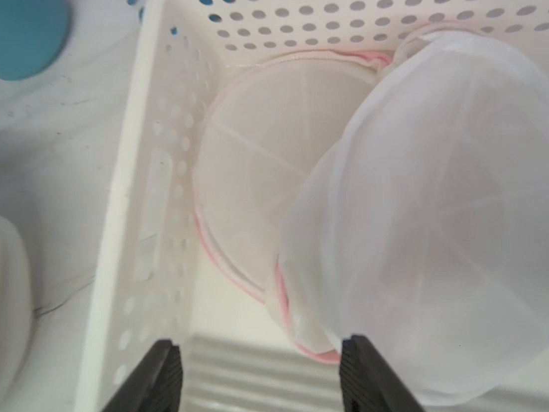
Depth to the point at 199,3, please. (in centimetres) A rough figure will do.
19 centimetres
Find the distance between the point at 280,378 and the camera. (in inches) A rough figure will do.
9 inches
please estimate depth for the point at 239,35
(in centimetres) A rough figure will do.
22 centimetres
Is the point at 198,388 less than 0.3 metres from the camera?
yes
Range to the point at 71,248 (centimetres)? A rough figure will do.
27 centimetres
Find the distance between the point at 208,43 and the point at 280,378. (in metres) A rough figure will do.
0.21 metres
